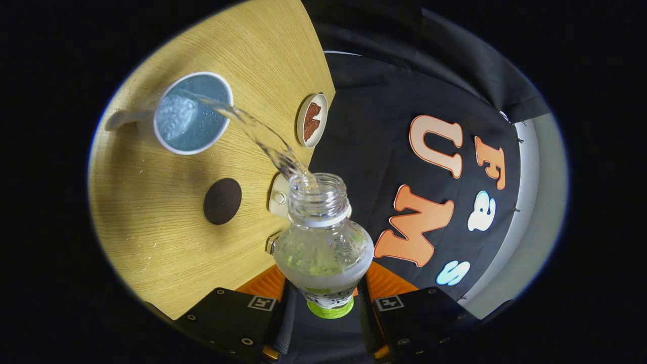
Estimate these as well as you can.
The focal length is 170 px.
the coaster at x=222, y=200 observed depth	274 mm
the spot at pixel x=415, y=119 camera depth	650 mm
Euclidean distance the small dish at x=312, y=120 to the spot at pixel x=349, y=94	379 mm
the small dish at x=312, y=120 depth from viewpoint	514 mm
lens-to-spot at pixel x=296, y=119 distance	455 mm
